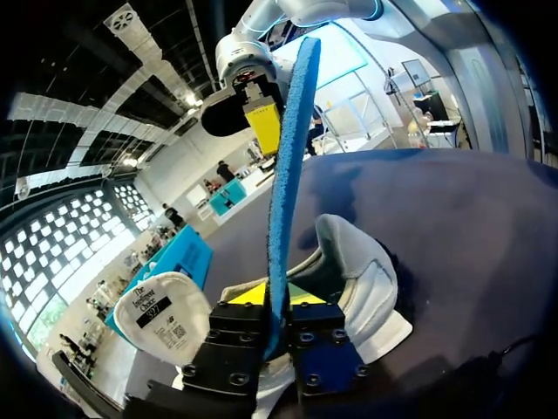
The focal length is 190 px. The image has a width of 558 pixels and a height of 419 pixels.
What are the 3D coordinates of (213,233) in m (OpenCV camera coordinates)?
(-0.337, 0.103, 0.918)

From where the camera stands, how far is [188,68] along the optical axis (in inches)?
169.34

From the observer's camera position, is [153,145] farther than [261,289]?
Yes

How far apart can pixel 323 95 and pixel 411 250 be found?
393.2cm

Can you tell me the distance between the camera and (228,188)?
1.44 metres

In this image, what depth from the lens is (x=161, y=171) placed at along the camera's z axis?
6.44 m

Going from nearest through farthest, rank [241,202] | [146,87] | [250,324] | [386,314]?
[250,324]
[386,314]
[241,202]
[146,87]

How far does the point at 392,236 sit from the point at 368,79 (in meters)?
3.46

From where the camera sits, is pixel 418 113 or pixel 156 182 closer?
pixel 418 113

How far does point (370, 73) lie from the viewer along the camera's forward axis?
215.1cm

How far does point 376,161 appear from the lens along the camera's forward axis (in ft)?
1.39

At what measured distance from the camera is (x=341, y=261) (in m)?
0.11

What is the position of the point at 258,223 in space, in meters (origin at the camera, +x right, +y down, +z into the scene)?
(-0.064, 0.031, 0.610)

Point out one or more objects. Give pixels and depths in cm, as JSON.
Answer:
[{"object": "blue insole", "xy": [289, 158], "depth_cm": 6.7}, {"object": "shoe tongue", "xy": [162, 319], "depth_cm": 10.9}]

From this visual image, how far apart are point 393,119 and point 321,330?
3598 mm

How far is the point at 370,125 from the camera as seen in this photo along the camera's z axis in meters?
2.79

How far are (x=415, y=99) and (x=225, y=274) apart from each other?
2.58 m

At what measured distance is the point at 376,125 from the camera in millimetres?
2718
